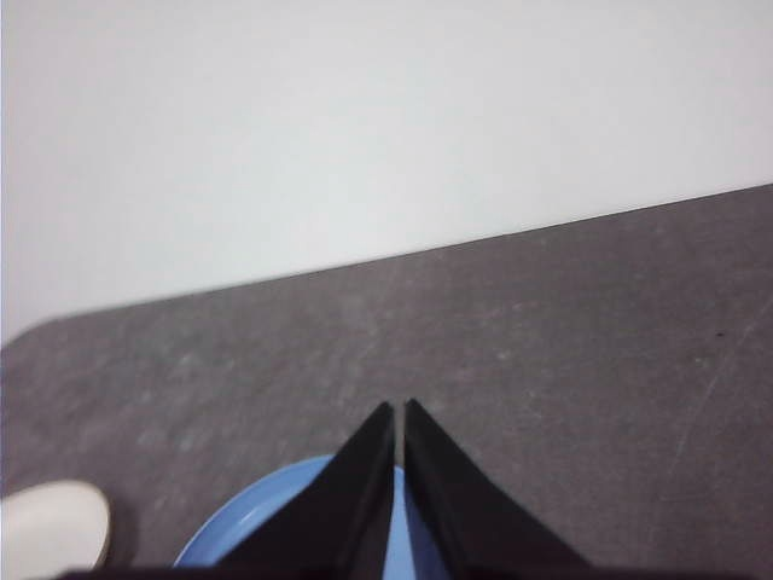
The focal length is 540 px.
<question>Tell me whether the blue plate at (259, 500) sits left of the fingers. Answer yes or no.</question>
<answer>Yes.</answer>
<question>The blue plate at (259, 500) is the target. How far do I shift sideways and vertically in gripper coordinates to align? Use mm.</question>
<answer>Left: 108 mm, down: 239 mm.</answer>
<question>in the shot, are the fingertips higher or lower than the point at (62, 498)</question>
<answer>Higher.</answer>
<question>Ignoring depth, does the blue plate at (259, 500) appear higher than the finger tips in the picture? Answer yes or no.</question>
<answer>No.</answer>
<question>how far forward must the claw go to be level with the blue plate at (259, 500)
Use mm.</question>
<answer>236 mm.</answer>
